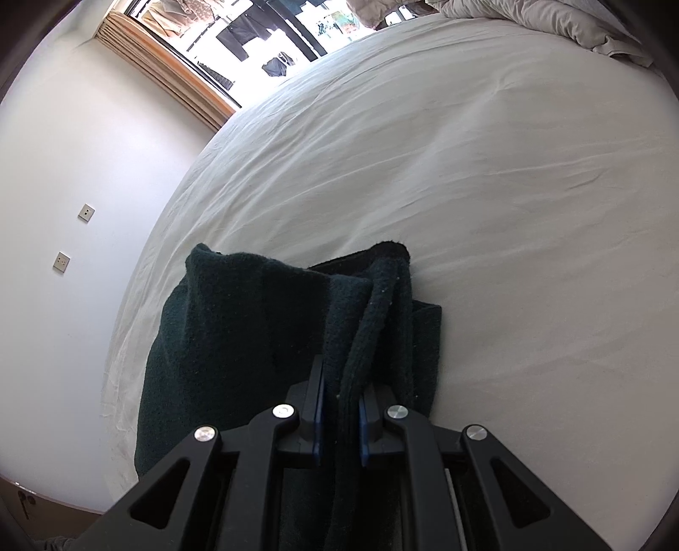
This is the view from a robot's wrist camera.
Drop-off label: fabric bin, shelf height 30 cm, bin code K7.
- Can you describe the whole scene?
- A black two-fingered gripper is pinching a dark green piece of fabric over a bed covered with a pale sheet. Rumpled bedding lies at the far end, and a plain white wall with two small square plates is on the left. Beyond the bed is a bright window with a curtain beside it and clothes hanging outside.
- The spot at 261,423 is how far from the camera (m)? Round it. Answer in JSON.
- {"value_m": 0.07}
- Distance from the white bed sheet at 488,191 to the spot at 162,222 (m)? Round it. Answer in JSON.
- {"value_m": 0.84}
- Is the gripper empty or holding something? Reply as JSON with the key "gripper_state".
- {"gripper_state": "holding something"}
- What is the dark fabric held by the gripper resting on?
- A bed with a pale sheet
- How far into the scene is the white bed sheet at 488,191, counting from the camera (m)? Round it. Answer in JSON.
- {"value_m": 0.14}
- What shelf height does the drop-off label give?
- The label gives a shelf height of 30 cm.
